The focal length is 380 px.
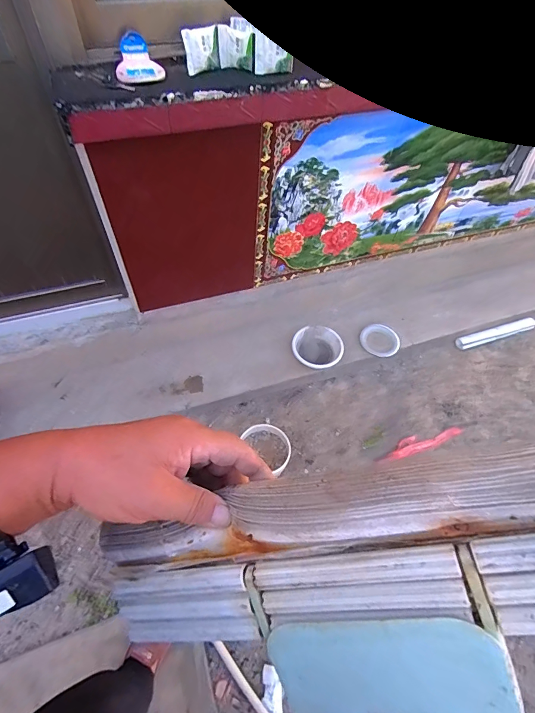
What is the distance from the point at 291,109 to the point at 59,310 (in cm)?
88.6

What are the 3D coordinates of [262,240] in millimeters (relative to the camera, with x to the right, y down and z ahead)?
(-15, -353, 1152)

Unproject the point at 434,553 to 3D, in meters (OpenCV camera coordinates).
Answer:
(0.094, 0.111, 0.220)

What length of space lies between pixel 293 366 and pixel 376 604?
4.147ft

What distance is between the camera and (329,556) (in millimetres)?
244

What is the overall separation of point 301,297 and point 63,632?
4.170 ft

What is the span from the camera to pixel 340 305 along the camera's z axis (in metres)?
1.525

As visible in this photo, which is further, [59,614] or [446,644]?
[59,614]

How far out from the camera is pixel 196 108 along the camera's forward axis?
72.8 centimetres

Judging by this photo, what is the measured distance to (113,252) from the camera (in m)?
1.059

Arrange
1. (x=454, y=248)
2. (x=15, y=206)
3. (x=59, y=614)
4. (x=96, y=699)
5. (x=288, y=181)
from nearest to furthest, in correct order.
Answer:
(x=96, y=699) → (x=288, y=181) → (x=59, y=614) → (x=15, y=206) → (x=454, y=248)

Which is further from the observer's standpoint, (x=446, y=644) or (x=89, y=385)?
(x=89, y=385)

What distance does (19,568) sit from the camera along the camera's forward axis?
24.7cm

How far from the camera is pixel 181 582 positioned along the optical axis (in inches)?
11.12

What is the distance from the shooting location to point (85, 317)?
1.224 meters

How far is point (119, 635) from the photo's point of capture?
106.6 cm

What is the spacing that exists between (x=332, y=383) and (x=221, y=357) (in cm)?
45.3

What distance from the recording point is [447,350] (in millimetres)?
1601

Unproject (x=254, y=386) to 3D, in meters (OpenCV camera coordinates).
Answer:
(-0.051, 0.114, 1.473)

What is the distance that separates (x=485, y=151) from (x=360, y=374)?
0.844m

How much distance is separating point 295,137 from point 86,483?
2.980ft

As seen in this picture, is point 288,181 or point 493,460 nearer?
point 493,460

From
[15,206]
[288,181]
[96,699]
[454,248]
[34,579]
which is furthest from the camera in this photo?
[454,248]
